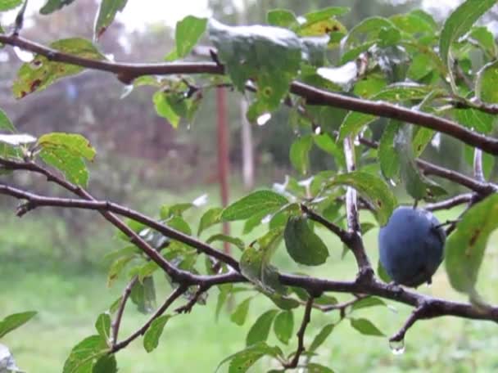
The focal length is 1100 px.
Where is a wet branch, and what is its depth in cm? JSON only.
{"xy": [150, 320], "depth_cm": 49.2}
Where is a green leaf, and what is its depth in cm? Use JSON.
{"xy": [258, 60], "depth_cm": 37.1}
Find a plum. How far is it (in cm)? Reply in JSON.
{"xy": [411, 245], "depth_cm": 45.0}
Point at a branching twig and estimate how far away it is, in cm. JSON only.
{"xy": [354, 217], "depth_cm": 47.3}
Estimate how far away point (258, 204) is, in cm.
44.8
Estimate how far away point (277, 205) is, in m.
0.452
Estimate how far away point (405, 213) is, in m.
0.458
